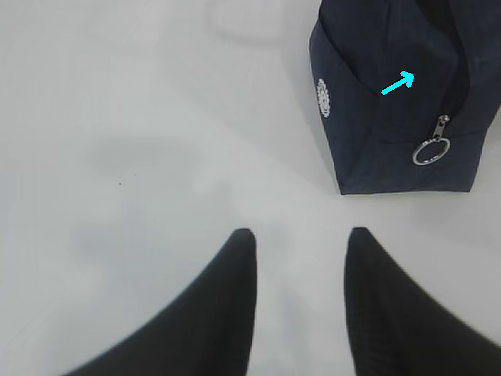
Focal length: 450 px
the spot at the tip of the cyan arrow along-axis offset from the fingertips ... 208 millimetres.
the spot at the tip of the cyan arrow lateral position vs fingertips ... Right by 79 millimetres.
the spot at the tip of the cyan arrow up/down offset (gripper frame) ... Up by 3 millimetres.
